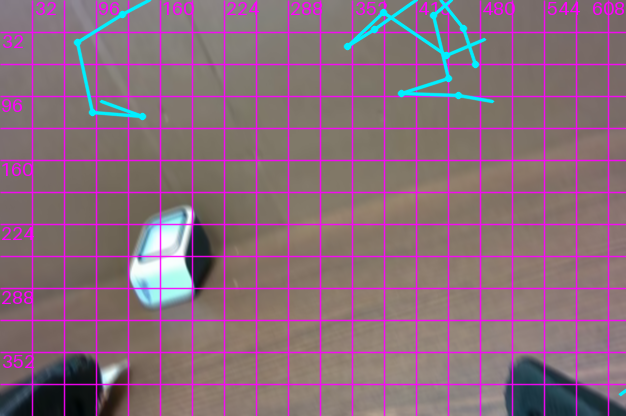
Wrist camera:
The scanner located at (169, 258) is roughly 117 millimetres across.
